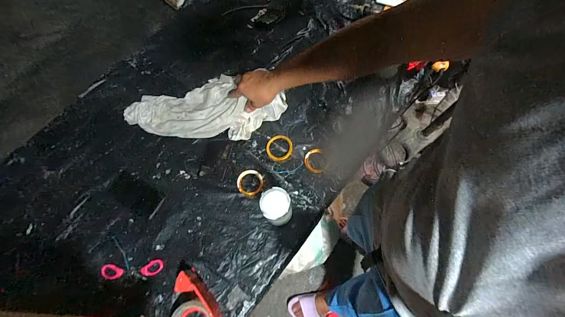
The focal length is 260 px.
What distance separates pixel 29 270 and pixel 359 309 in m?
0.888

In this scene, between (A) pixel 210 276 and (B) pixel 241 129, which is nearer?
(A) pixel 210 276

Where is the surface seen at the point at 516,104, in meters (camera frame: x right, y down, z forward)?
(0.167, -0.039, 0.183)

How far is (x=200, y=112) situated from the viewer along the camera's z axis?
0.707 meters

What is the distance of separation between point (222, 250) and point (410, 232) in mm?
461

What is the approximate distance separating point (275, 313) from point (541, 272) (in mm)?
1181

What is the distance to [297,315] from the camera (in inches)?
44.44

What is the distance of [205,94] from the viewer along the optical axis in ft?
2.382

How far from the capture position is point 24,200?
69.1cm

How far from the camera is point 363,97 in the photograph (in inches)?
29.58

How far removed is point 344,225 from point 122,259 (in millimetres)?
912

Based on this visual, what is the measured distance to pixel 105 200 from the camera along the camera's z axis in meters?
0.689

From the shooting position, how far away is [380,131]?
0.721 m

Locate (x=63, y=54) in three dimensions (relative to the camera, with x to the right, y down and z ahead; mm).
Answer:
(-671, -319, 785)

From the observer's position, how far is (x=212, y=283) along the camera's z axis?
0.601 meters

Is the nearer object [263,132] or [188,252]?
[188,252]

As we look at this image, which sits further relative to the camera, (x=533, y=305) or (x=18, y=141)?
(x=18, y=141)

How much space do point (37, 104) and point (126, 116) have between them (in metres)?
0.299

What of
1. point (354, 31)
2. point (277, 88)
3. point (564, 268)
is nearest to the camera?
point (564, 268)

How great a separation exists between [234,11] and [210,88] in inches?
13.59

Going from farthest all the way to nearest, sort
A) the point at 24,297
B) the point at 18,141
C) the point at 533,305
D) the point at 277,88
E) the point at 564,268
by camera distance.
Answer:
the point at 18,141
the point at 24,297
the point at 277,88
the point at 533,305
the point at 564,268

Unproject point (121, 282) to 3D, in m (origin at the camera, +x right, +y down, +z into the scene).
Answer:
(-0.384, 0.295, 0.608)

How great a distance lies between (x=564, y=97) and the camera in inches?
6.12
